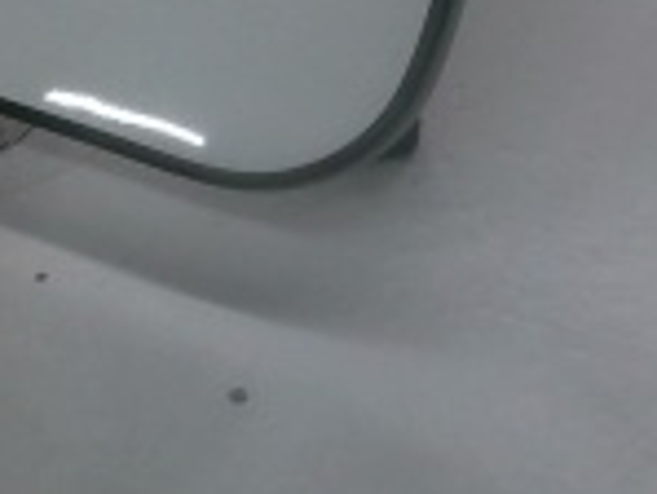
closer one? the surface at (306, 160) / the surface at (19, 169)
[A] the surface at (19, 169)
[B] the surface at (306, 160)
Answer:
B
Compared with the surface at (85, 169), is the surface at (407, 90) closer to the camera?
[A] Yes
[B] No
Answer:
A
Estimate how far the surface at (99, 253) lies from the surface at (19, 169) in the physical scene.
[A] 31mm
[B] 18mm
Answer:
A
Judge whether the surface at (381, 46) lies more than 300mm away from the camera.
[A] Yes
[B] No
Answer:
B
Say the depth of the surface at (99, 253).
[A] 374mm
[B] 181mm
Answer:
B
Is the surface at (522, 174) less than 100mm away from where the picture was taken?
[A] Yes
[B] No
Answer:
B
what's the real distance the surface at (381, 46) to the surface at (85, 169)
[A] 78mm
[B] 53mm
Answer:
A
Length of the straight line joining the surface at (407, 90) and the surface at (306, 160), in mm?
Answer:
20mm.
